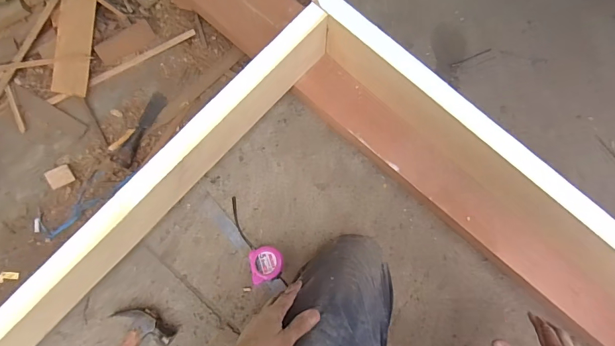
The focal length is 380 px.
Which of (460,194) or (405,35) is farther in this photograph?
(405,35)

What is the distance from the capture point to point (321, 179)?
0.816 meters

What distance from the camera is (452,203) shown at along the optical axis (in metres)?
0.731

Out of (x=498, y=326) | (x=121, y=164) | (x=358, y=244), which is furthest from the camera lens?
(x=121, y=164)

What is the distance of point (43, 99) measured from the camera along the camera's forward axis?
2.878 feet

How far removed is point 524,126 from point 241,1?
0.672 metres

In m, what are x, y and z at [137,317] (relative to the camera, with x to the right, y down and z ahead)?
(-0.333, 0.284, 0.754)

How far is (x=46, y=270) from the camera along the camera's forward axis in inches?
22.94

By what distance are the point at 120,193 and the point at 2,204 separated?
41.9 centimetres

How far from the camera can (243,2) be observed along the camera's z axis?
2.763ft

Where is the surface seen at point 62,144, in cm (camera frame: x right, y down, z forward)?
(-54.5, -6.3, 85.6)

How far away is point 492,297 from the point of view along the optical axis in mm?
749

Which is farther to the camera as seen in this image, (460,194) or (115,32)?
(115,32)

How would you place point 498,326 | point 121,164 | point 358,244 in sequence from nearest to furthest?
point 358,244
point 498,326
point 121,164

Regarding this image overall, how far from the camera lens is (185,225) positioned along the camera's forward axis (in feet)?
2.640

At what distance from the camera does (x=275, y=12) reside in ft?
2.728

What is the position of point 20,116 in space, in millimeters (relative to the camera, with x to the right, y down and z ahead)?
(-649, -128, 868)

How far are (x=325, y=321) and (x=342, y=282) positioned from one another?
0.075 metres

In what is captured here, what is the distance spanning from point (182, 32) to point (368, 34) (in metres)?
0.491

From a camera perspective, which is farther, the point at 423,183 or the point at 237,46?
the point at 237,46

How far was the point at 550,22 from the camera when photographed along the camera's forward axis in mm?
871

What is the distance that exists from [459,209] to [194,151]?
19.57 inches

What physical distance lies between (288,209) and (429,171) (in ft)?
0.963
